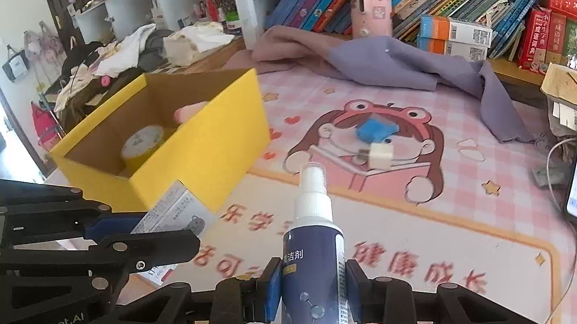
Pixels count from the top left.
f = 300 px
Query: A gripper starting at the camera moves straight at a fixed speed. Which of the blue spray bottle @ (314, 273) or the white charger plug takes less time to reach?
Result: the blue spray bottle
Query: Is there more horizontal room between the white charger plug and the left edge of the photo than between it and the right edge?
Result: yes
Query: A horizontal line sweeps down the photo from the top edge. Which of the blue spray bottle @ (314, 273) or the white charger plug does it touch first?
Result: the white charger plug
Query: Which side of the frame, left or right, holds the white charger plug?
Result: right
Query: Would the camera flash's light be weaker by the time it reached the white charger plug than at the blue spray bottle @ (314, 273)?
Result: yes
